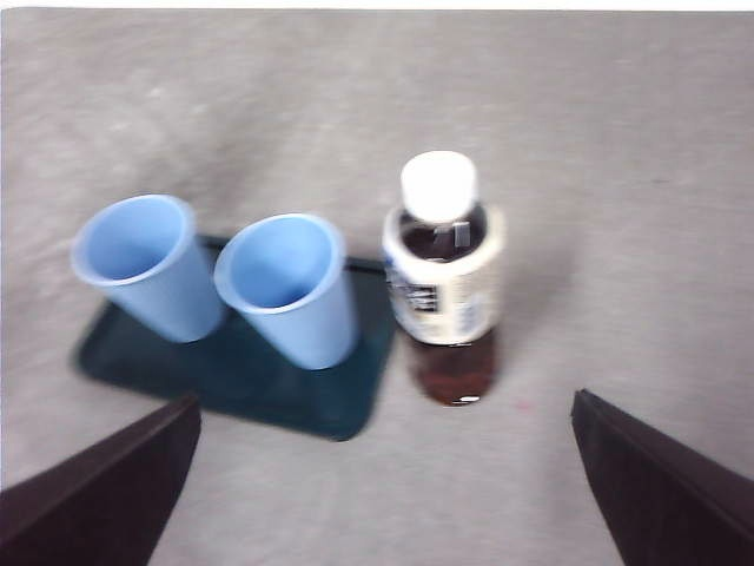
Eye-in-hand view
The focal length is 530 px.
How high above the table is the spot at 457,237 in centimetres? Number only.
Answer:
17.7
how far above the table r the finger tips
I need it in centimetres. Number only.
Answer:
26.2
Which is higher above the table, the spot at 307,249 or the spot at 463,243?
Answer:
spot at 463,243
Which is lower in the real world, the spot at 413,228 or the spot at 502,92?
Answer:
spot at 502,92
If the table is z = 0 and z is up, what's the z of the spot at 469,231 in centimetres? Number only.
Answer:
17.7
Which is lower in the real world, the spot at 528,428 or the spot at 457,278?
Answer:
spot at 528,428
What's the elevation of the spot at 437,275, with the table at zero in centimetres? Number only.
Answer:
16.6
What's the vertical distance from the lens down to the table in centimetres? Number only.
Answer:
38.0
